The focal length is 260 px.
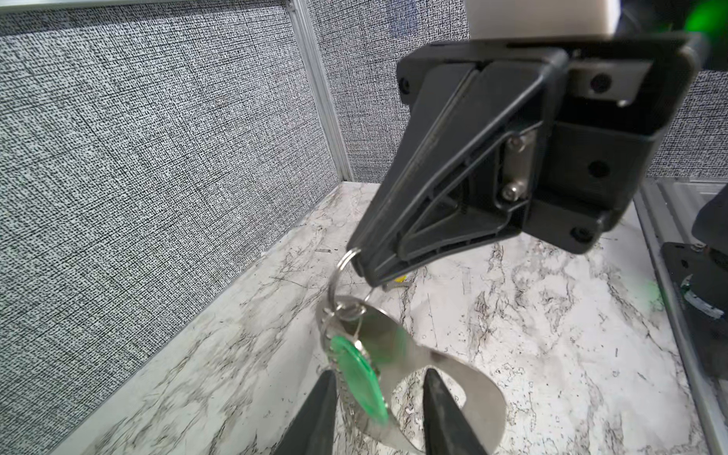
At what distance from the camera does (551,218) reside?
10.6 cm

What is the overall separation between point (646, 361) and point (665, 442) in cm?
8.0

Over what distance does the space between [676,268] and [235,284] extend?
752mm

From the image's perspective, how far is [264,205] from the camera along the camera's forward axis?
67.9cm

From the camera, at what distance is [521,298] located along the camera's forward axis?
0.374 meters

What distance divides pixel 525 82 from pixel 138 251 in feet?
2.003

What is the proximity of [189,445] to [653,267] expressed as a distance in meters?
0.682

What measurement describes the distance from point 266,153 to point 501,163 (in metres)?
0.662

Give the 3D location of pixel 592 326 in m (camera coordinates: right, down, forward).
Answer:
(0.295, 0.120, 0.318)

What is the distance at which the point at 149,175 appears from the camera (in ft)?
1.591

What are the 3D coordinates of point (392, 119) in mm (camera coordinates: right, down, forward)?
(82, -275, 720)

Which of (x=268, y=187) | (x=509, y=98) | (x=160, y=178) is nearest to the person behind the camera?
(x=509, y=98)

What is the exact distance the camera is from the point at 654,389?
0.253 m

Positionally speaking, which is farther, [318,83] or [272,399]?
[318,83]

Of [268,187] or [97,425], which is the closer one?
[97,425]

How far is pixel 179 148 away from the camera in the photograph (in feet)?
1.696

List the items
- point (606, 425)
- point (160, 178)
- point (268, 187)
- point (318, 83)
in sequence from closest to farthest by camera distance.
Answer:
point (606, 425) < point (160, 178) < point (268, 187) < point (318, 83)

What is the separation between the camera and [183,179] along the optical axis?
53.0 centimetres

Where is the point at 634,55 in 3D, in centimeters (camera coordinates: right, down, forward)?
(8.3, -5.0, 7.7)

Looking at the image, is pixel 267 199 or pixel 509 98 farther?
pixel 267 199

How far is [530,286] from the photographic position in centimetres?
38.6

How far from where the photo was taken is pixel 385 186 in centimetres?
9.0
